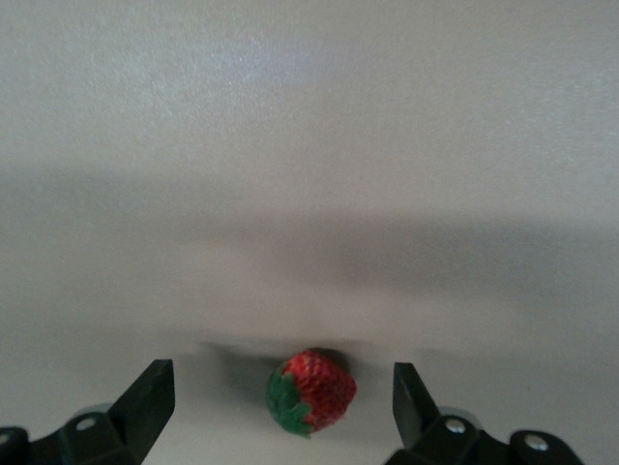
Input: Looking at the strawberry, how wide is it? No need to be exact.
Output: 3 cm
